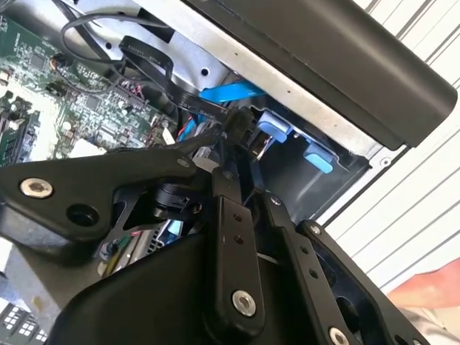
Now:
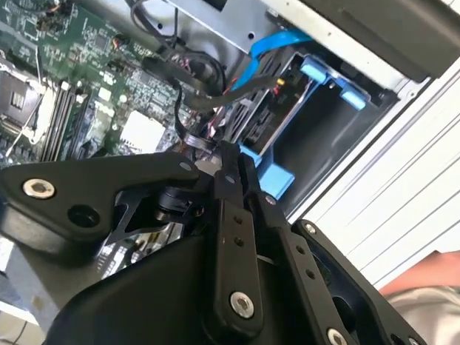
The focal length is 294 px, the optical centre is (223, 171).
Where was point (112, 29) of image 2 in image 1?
[50, 48]
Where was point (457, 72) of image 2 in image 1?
hidden
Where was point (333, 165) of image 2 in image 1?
hidden
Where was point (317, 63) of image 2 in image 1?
[277, 118]
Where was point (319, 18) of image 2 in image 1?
[277, 73]
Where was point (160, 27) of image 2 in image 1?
[108, 47]
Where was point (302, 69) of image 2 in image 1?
[260, 123]
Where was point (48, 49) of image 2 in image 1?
out of view
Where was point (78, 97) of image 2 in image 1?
[10, 123]
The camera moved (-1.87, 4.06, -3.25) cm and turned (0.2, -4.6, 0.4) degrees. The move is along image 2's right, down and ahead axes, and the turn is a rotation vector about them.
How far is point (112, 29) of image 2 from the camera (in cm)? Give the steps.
Match in image 1: (50, 48)
Lens distortion: small
Without the rotation = (50, 48) rotated by (-0.2, 4.6, -0.4) degrees = (80, 55)
Shift in x = 80 - 112 = -32 px
Pixels from centre = 80 - 223 = -143 px
Depth = (focal length * move right - pixels from centre * move ahead) / shift = (294 * (-1.87) - (-143) * (-3.25)) / (-32) = (-549.78 - 464.75) / (-32) = -1014.53 / (-32) = 31.7 cm
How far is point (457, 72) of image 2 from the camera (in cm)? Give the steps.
Match in image 1: hidden, so can't triangulate
Depth: about 30.6 cm
